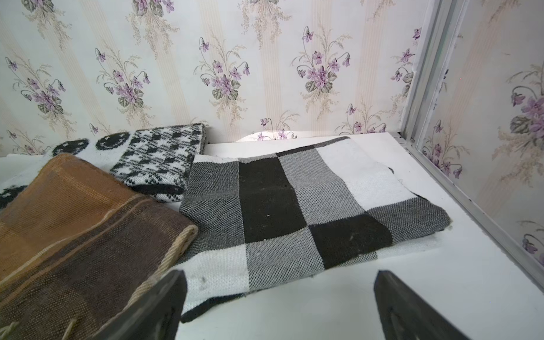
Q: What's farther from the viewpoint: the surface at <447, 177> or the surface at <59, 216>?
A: surface at <447, 177>
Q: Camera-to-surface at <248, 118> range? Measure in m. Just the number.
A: 0.483
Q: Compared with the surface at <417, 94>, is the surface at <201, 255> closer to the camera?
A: yes
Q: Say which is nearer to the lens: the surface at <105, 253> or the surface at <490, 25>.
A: surface at <105, 253>
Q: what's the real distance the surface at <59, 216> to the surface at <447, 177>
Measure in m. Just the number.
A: 0.635
